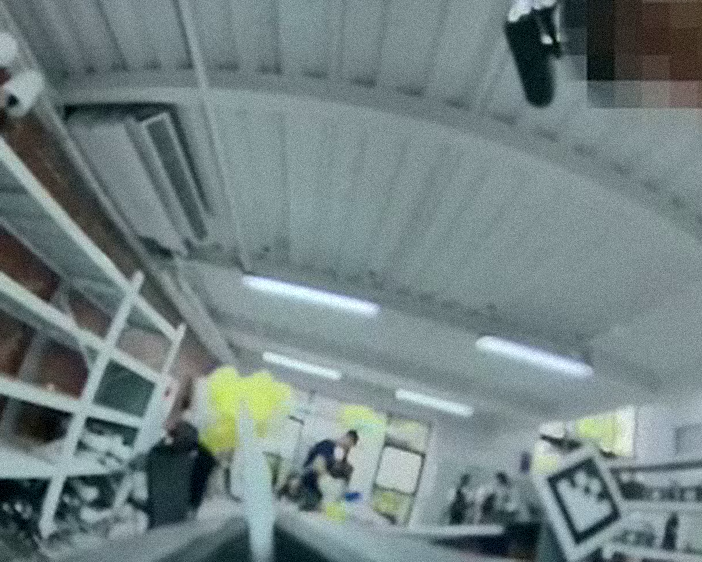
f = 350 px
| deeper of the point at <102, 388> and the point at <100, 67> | point at <102, 388> |
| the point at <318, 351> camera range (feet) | 16 |
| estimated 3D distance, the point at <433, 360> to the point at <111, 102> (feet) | 15 |
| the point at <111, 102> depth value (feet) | 6 |
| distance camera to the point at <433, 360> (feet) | 16 |
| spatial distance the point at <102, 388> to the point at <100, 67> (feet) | 8 |
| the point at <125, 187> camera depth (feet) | 7 |
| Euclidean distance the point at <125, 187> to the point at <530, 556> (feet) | 9 |
